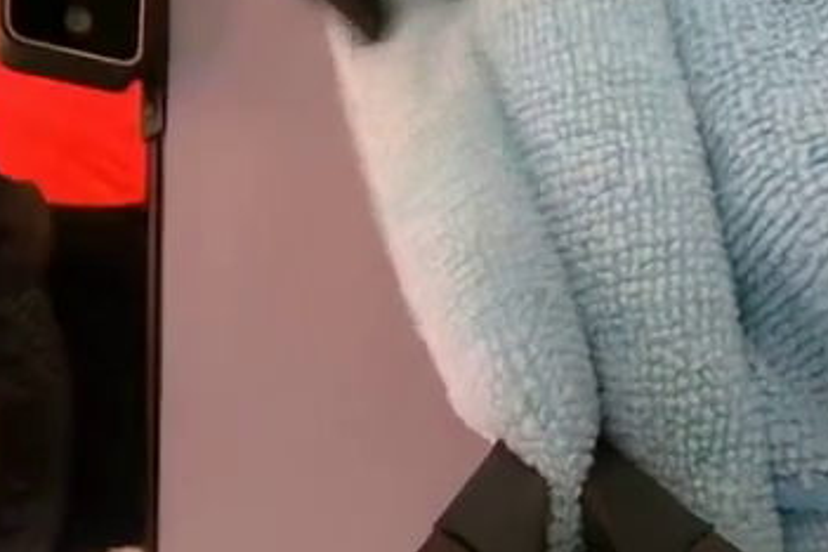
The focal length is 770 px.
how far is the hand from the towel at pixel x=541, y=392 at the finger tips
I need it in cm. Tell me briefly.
Distance is 1.8 cm.
